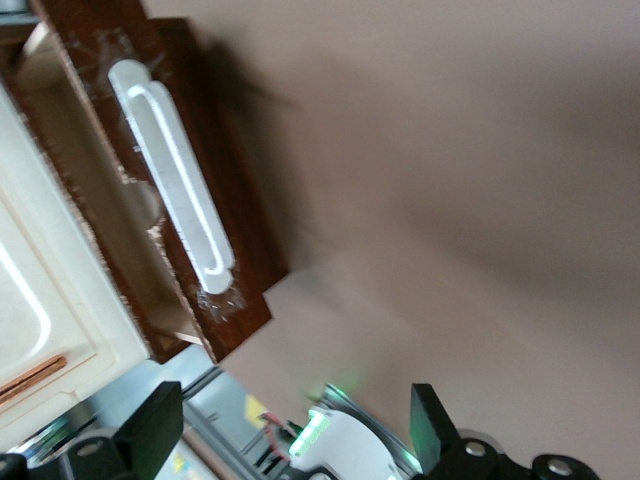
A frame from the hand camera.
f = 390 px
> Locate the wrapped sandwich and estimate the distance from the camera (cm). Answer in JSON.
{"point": null, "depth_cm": null}
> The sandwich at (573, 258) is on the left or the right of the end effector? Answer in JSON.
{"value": null}
